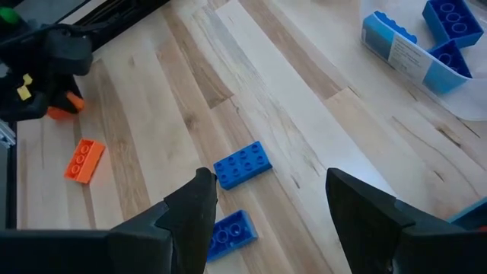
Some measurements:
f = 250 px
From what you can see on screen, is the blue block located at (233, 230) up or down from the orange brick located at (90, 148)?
Down.
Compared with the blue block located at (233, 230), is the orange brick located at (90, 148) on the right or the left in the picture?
Left.
